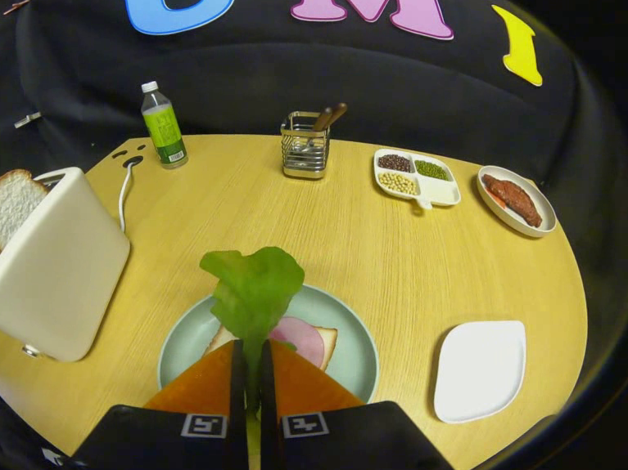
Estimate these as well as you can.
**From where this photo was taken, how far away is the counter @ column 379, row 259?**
Around 344 mm

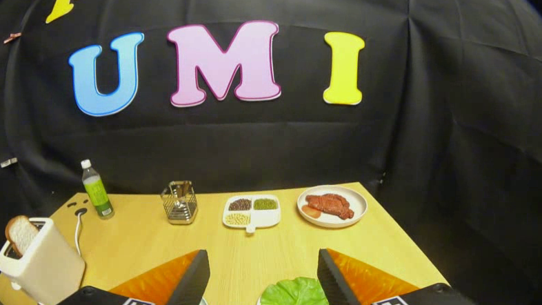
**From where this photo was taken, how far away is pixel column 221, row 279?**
Around 383 mm

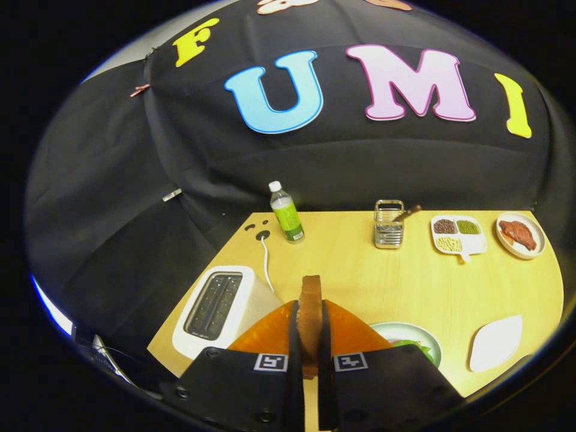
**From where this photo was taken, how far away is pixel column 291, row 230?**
Around 585 mm

